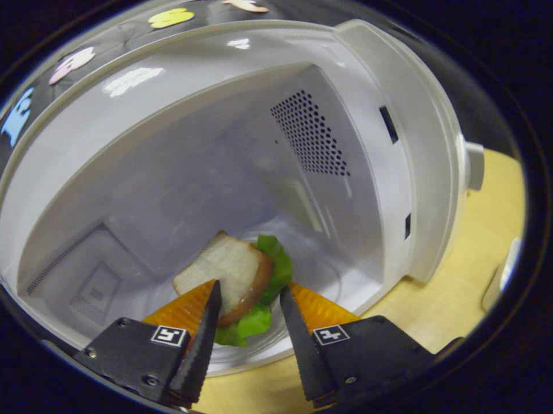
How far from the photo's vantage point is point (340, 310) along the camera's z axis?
0.081 m

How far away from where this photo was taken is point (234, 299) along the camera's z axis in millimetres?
108

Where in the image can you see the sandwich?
(233,275)

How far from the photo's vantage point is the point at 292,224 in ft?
0.808

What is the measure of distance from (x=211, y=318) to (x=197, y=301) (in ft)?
0.057

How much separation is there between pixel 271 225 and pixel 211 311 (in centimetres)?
19.3

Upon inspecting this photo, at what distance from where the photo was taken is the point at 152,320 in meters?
0.058

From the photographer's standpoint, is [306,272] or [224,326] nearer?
[224,326]

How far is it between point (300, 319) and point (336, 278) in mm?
103

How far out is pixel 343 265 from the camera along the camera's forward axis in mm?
175

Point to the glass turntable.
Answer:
(317, 287)

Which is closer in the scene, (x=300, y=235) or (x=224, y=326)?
(x=224, y=326)

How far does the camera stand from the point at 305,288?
0.116 m

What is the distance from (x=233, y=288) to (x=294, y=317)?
0.169 ft

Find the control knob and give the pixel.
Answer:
(473,167)

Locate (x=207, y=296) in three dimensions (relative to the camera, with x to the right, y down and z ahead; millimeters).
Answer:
(-41, 64, 96)

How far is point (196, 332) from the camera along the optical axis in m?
0.057

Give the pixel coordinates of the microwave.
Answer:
(196,132)

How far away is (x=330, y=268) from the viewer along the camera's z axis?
179mm

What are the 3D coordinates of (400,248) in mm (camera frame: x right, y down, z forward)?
(109, 38, 130)

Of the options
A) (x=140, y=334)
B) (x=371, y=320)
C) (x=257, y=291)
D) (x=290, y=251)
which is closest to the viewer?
(x=140, y=334)
